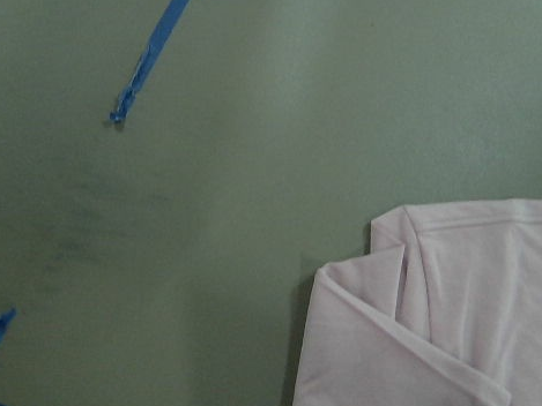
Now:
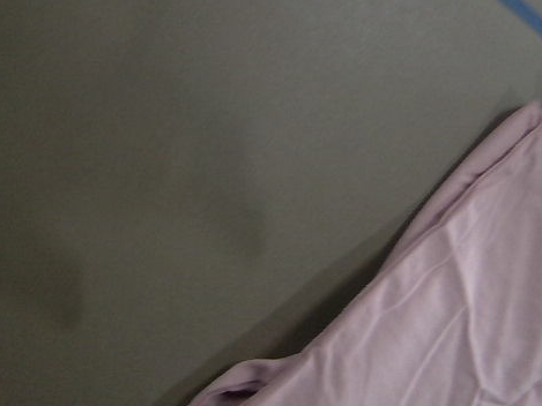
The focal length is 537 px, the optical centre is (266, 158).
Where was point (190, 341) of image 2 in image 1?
out of view
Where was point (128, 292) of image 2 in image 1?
out of view
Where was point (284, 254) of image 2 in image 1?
out of view
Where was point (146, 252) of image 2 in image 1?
out of view
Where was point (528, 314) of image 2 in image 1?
out of view
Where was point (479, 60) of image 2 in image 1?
out of view
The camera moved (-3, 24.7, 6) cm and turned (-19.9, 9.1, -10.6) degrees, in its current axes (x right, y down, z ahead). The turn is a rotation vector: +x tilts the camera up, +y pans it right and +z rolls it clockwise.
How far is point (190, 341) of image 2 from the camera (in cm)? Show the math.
Same point in image 1: out of view, so can't triangulate
Depth ≈ 20.8 cm
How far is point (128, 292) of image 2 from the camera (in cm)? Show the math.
Same point in image 1: out of view, so can't triangulate
Depth ≈ 20.0 cm
